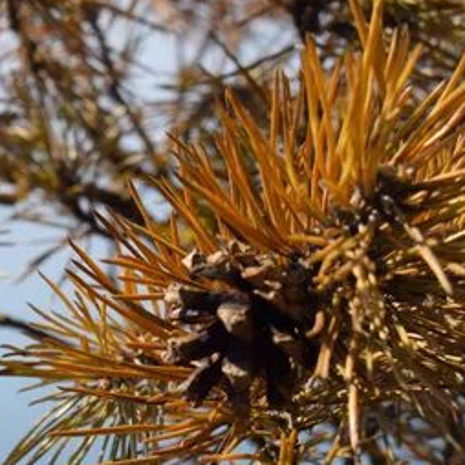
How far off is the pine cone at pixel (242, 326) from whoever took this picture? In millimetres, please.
445

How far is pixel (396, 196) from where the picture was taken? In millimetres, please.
442

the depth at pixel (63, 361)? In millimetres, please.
473

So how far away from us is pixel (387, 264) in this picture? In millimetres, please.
451

